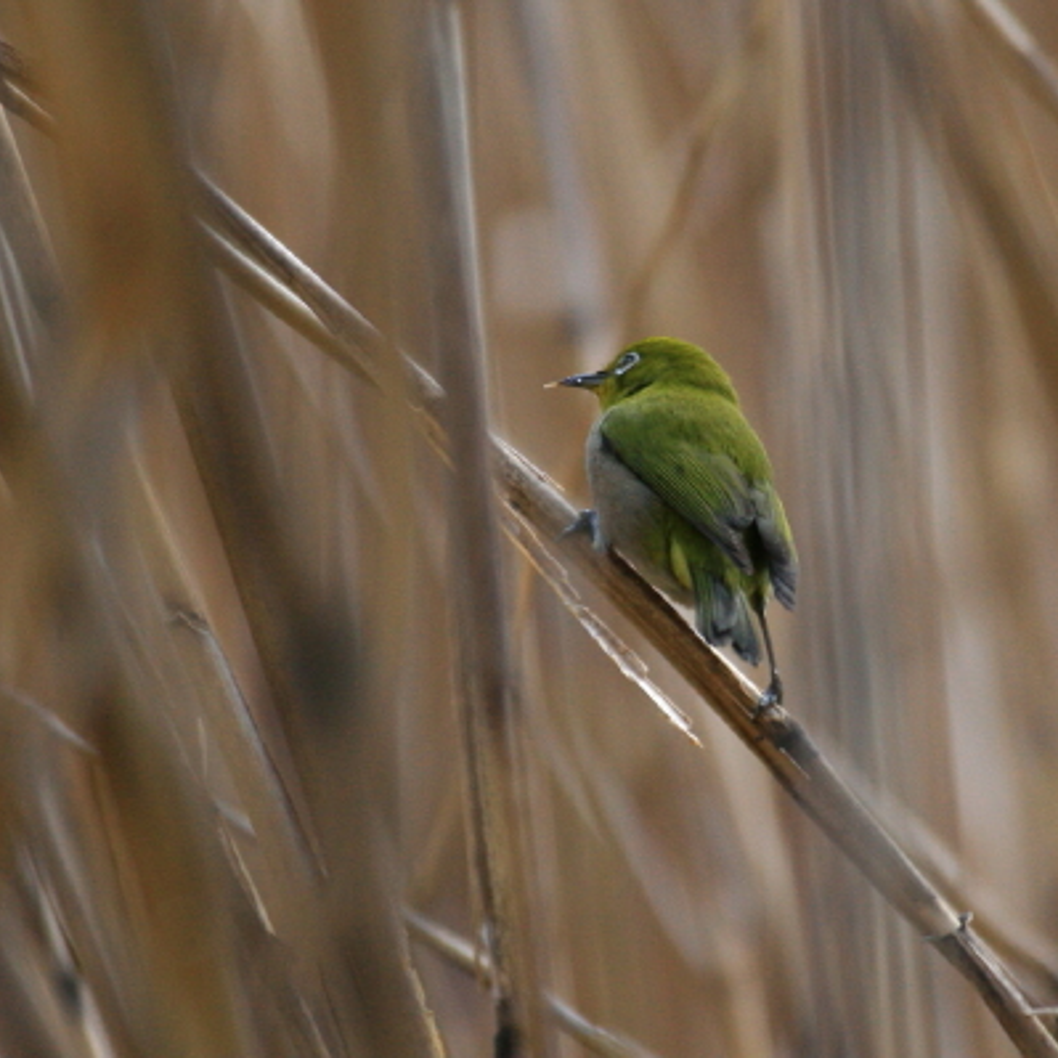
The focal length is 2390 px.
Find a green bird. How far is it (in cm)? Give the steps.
Pixel: (688, 491)
Edge pixels: (627, 348), (778, 701)
Size in pixels = sqrt((778 - 627)^2 + (701 - 348)^2) = 384 px
Actual size: about 9.8 cm
Distance from the camera = focal length * actual size / size in pixels = 2390 * 9.8 / 384 = 61.0 cm
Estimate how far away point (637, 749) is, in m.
0.616
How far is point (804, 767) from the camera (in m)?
0.460
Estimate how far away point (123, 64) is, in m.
0.326
